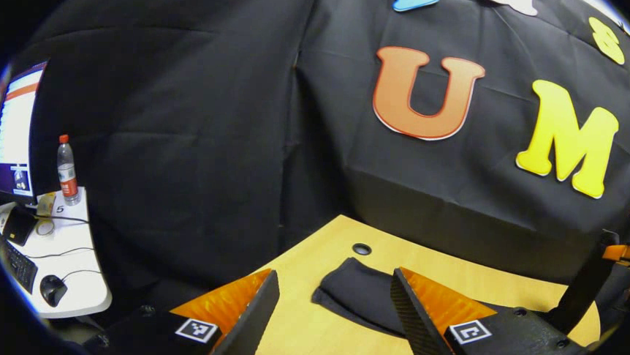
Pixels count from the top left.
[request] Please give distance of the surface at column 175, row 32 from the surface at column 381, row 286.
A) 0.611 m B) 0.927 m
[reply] B)
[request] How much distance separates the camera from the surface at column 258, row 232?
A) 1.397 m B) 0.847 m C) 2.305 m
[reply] B)
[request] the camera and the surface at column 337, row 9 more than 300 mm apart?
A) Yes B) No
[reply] A)
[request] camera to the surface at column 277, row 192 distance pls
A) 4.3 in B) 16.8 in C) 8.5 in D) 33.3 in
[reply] D)
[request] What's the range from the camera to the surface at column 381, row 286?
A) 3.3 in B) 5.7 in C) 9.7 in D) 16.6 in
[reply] D)
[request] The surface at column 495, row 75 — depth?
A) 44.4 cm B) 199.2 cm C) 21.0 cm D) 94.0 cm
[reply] A)
